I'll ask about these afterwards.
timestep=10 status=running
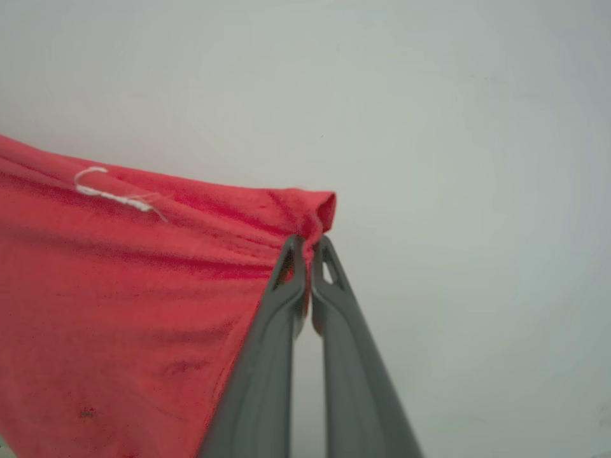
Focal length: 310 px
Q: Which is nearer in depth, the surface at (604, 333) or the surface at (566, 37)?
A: The surface at (566, 37).
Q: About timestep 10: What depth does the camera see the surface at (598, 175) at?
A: 25.7 centimetres.
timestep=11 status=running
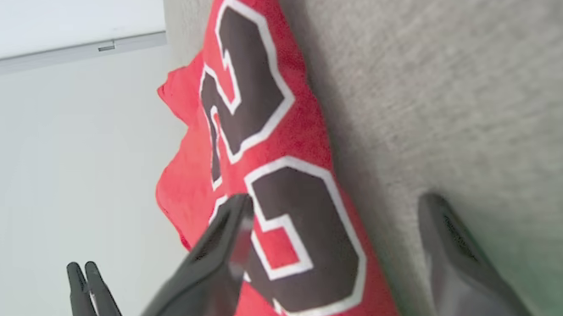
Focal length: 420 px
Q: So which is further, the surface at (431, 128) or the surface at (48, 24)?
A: The surface at (48, 24).
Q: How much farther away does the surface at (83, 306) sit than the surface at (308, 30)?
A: 24.3 centimetres.
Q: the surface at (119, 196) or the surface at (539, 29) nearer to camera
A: The surface at (539, 29).
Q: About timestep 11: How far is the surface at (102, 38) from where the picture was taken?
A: 95.3 centimetres.
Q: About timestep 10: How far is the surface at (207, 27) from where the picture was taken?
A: 23.9 centimetres.
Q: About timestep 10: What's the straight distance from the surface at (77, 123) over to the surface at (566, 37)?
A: 41.7 centimetres.
